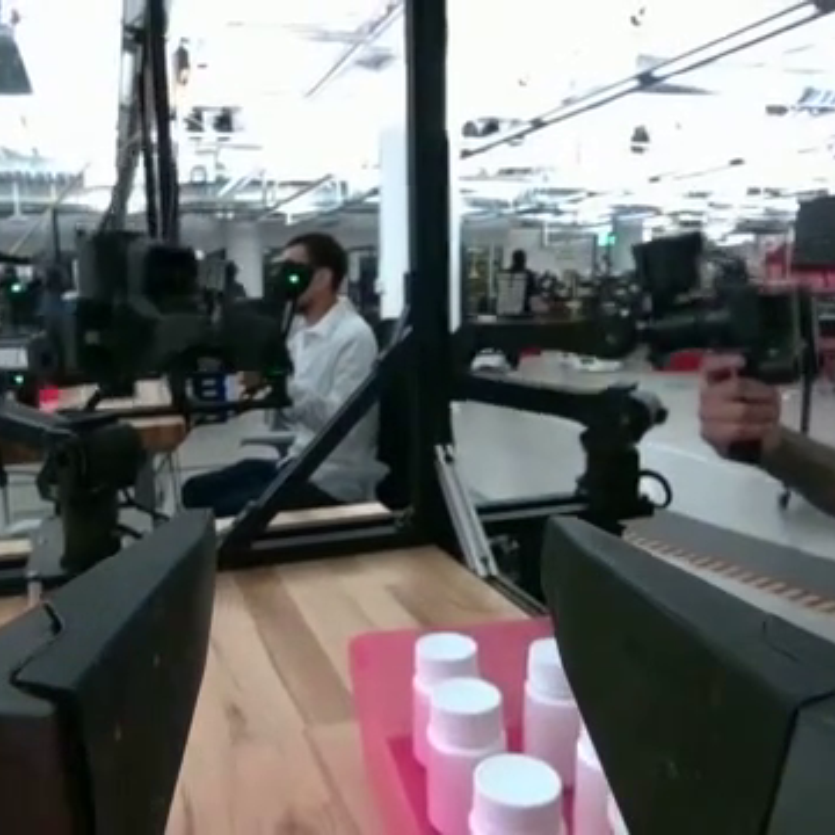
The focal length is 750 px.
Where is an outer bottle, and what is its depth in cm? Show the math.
Position in the image: (516, 785)
Opposite edges: (474, 794), (562, 794)
Apparent size = 562 - 474 = 88 px
True size: about 3.5 cm
Distance = focal length * true size / apparent size = 750 * 3.5 / 88 = 29.8 cm
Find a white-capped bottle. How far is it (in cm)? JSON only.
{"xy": [465, 731], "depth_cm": 36.7}
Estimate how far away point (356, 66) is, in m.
4.611
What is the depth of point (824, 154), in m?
4.628
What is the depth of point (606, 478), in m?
0.881
